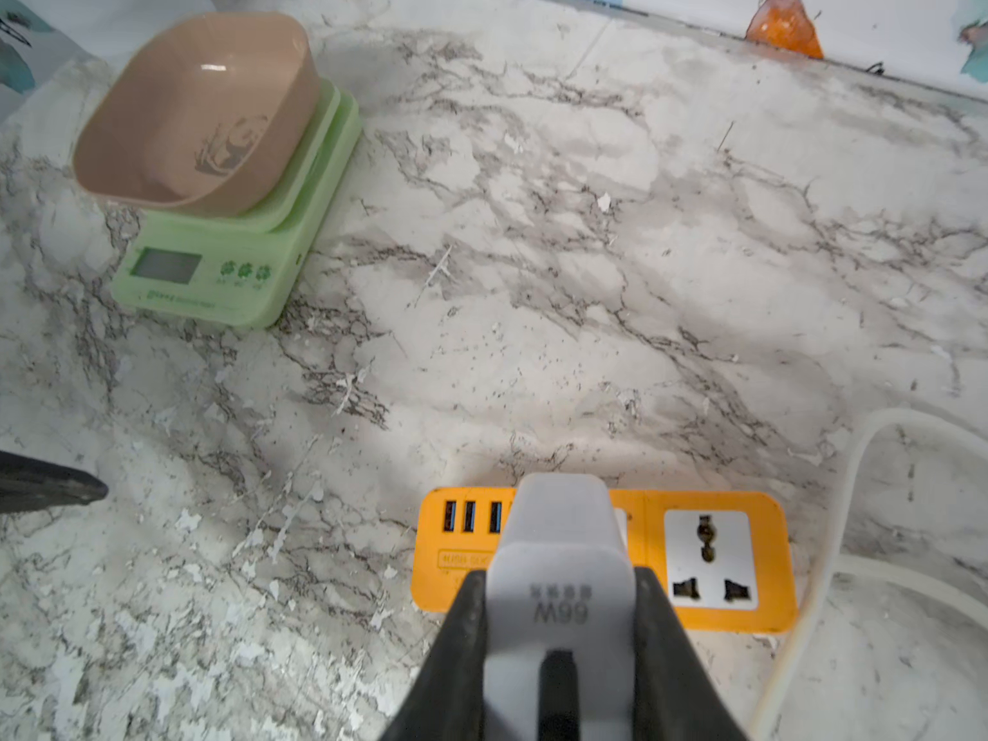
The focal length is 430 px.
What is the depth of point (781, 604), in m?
0.161
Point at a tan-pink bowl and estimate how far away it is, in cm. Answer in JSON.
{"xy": [190, 136], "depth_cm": 30.5}
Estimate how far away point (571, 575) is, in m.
0.081
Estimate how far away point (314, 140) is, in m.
0.289
